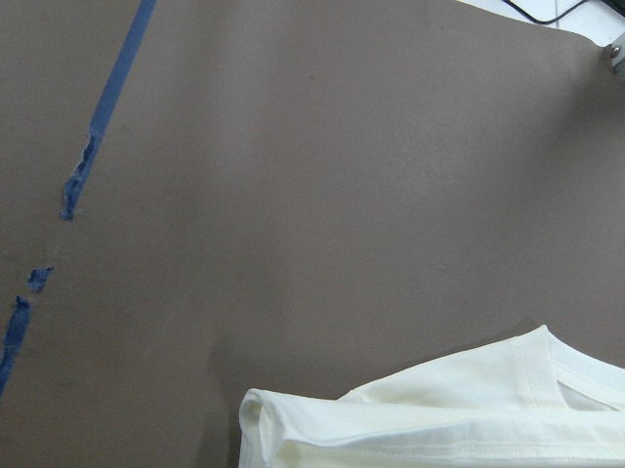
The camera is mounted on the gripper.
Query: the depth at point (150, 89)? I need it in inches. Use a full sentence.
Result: Point (150, 89) appears at a camera distance of 11.4 inches.
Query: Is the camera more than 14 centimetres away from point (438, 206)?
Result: yes
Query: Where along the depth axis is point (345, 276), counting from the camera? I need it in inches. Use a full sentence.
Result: The z-distance from the camera to point (345, 276) is 10.9 inches.
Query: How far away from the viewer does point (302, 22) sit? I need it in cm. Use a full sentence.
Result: Point (302, 22) appears at a camera distance of 33.3 centimetres.
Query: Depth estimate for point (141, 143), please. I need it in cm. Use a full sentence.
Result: From the lens, point (141, 143) is about 27.7 centimetres away.
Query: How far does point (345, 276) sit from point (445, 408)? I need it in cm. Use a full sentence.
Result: Point (345, 276) lies at a distance from point (445, 408) of about 9.5 centimetres.
